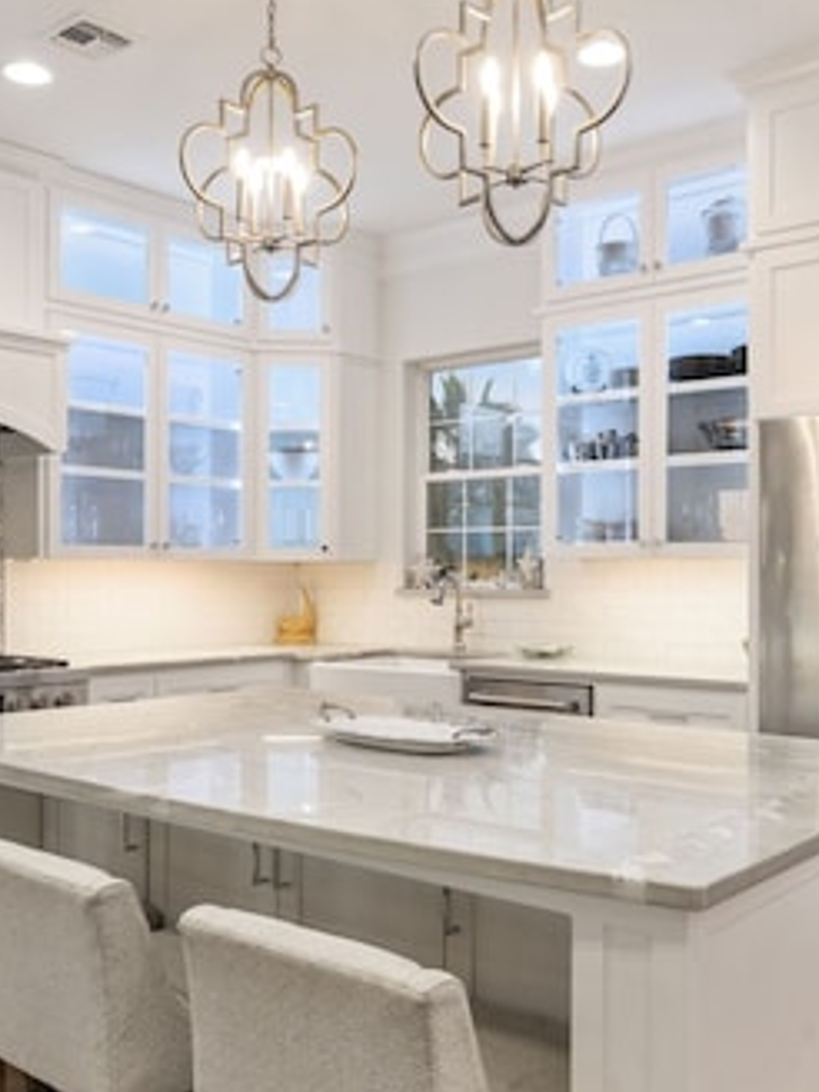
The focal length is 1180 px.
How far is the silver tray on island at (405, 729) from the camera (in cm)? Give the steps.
Edge pixels: (320, 723), (490, 744)
Actual size ≈ 36.5 cm
Apparent size = √((490 − 320)² + (744 − 723)²) = 171 px
Distance = focal length × actual size / apparent size = 1180 × 36.5 / 171 = 251.9 cm
